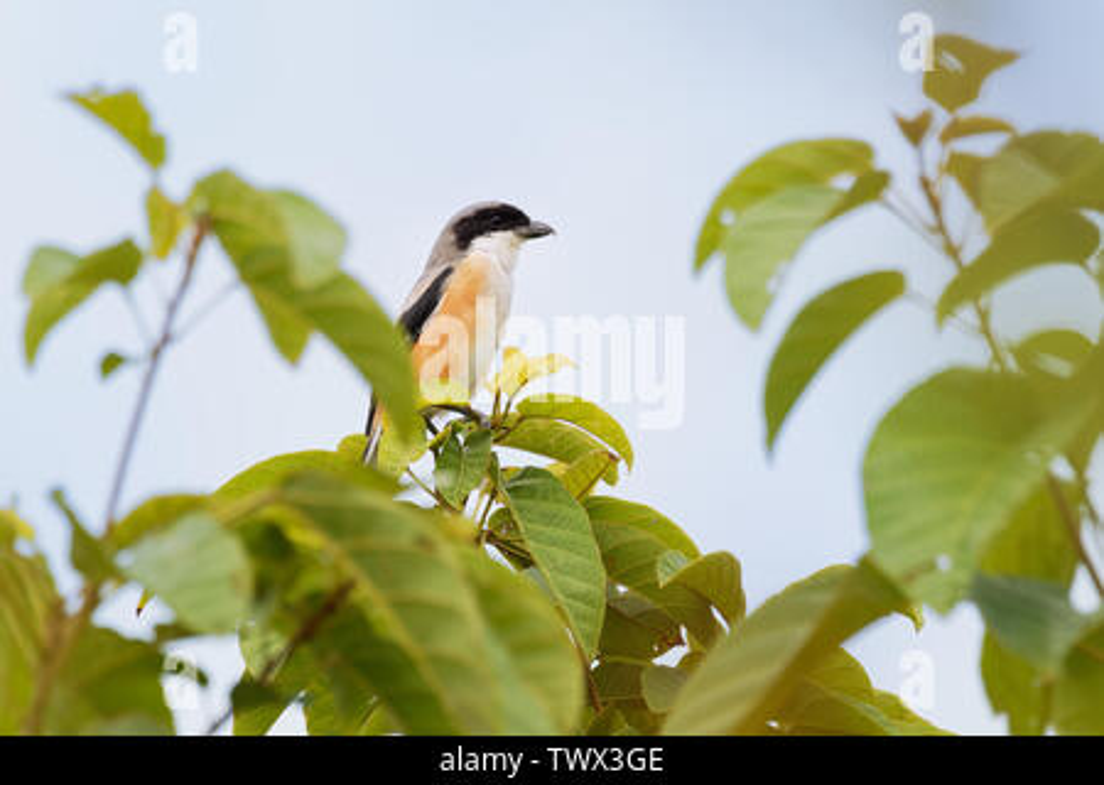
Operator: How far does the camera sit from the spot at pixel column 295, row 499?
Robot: Its depth is about 40.8 centimeters.
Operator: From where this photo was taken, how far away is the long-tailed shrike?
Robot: Depth: 87.3 centimeters.
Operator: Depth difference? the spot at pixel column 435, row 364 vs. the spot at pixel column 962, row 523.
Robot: About 41.6 centimeters.
